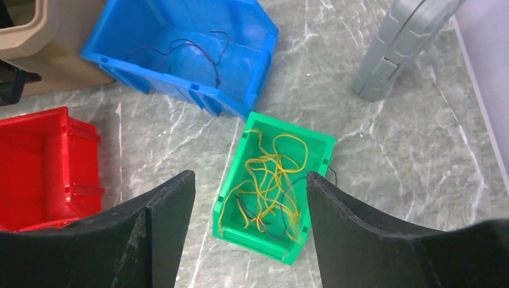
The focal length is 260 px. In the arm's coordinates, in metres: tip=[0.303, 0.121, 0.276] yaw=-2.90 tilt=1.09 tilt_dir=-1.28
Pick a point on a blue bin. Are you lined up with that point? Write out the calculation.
Blue bin: at (142, 26)
Where the gripper would land if lowered vertically: (272, 192)
Gap right in the image ≈ -0.209 m
Gap up in the image ≈ 0.270 m
Image right, in the arm's axes = (cos(yaw), sin(yaw)) = (cos(-2.90), sin(-2.90)) = (-0.971, -0.239)
Image up, in the arm's axes = (-sin(yaw), cos(yaw)) = (0.239, -0.971)
Move = gap right · image right + gap up · image up = -0.209 · (-0.971, -0.239) + 0.270 · (0.239, -0.971) = (0.267, -0.212) m
New position = tip + move = (0.303, 0.121) + (0.267, -0.212) = (0.570, -0.091) m
Length of the move = √(0.267² + (-0.212)²) = 0.341 m
Lined up (within 0.02 m)? 0.341 ≥ 0.02, so no
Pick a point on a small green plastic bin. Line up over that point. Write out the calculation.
Small green plastic bin: at (281, 249)
Where the gripper would land if lowered vertically: (272, 192)
Gap right in the image ≈ 0.014 m
Gap up in the image ≈ -0.077 m
Image right, in the arm's axes = (cos(yaw), sin(yaw)) = (cos(-2.90), sin(-2.90)) = (-0.971, -0.239)
Image up, in the arm's axes = (-sin(yaw), cos(yaw)) = (0.239, -0.971)
Move = gap right · image right + gap up · image up = 0.014 · (-0.971, -0.239) + (-0.077) · (0.239, -0.971) = (-0.032, 0.071) m
New position = tip + move = (0.303, 0.121) + (-0.032, 0.071) = (0.271, 0.192) m
Length of the move = √((-0.032)² + 0.071²) = 0.078 m
Already lined up (within 0.02 m)? 0.078 ≥ 0.02, so no
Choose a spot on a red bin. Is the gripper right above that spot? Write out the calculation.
Red bin: at (51, 191)
Where the gripper would land if lowered vertically: (272, 192)
Gap right in the image ≈ -0.365 m
Gap up in the image ≈ 0.001 m
Image right, in the arm's axes = (cos(yaw), sin(yaw)) = (cos(-2.90), sin(-2.90)) = (-0.971, -0.239)
Image up, in the arm's axes = (-sin(yaw), cos(yaw)) = (0.239, -0.971)
Move = gap right · image right + gap up · image up = -0.365 · (-0.971, -0.239) + 0.001 · (0.239, -0.971) = (0.355, 0.086) m
New position = tip + move = (0.303, 0.121) + (0.355, 0.086) = (0.658, 0.207) m
Length of the move = √(0.355² + 0.086²) = 0.365 m
Lined up (within 0.02 m)? 0.365 ≥ 0.02, so no
